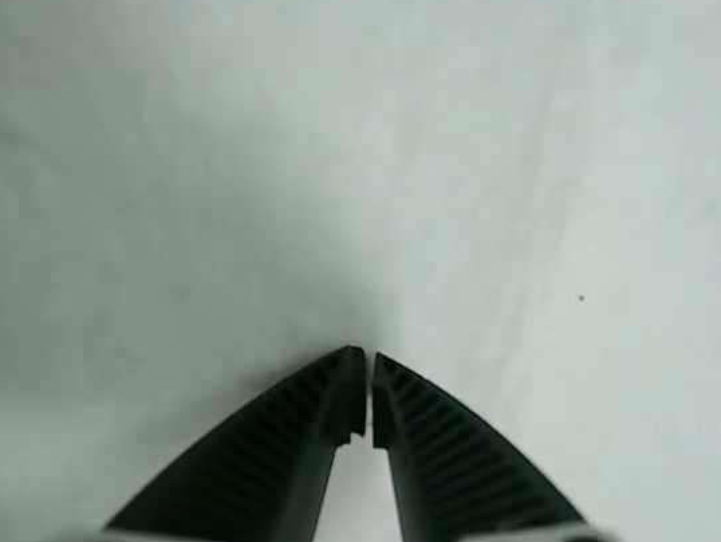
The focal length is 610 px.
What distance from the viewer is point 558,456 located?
0.433ft

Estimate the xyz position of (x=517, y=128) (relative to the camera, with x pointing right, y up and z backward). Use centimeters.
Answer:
(3.1, 2.8, -11.8)

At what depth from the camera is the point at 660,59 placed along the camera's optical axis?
11.5cm

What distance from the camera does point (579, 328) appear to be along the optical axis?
12.6 cm

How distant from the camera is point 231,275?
0.391ft

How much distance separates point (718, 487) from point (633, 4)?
108 millimetres

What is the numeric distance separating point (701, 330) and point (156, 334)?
0.11 metres

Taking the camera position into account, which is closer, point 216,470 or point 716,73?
point 216,470

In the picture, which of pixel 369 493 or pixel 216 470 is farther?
pixel 369 493

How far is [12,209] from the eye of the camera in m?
0.11

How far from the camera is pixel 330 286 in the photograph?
0.399 ft

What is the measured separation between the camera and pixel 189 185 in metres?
0.12

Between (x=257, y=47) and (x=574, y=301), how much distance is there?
7.9 centimetres

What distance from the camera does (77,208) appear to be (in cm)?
11.4

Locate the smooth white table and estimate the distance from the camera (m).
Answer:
[558,164], 0.119 m

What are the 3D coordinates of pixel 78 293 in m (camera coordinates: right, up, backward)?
(-0.053, -0.004, -0.117)

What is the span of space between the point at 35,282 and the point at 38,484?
42 mm
